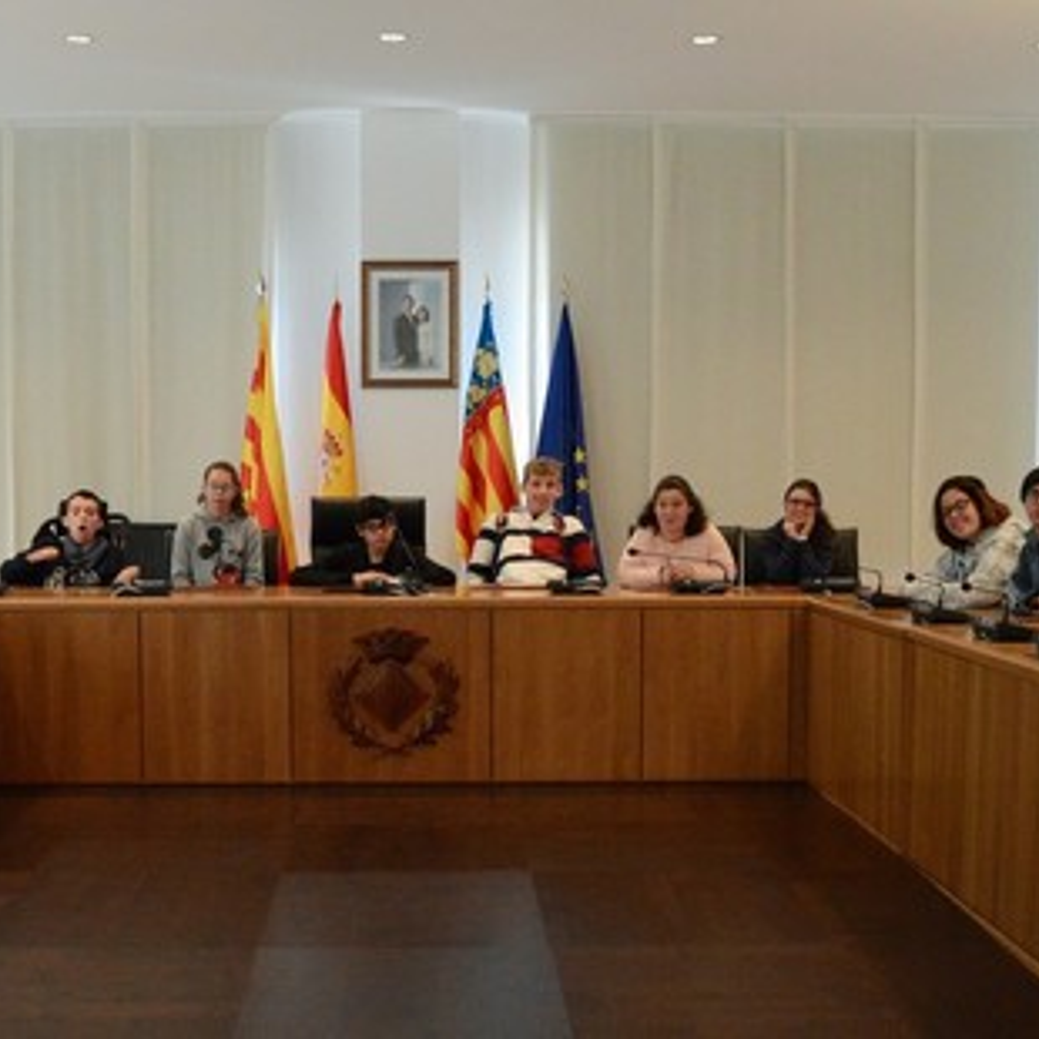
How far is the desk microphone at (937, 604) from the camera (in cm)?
381.8
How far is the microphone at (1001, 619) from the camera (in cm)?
335.9
